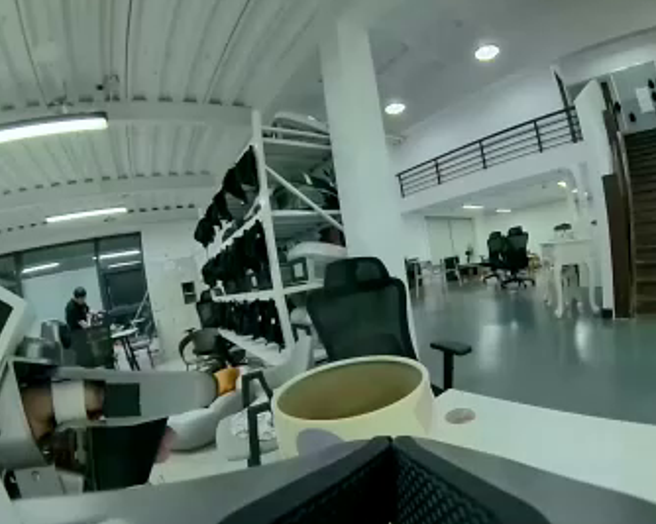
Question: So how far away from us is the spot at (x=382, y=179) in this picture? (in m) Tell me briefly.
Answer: It's 1.65 m away.

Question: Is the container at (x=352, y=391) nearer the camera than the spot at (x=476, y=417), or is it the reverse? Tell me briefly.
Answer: The container at (x=352, y=391), it seems.

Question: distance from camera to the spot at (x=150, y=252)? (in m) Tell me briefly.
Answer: 5.04 m, roughly.

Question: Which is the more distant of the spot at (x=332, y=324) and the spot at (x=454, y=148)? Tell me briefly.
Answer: The spot at (x=454, y=148) is further.

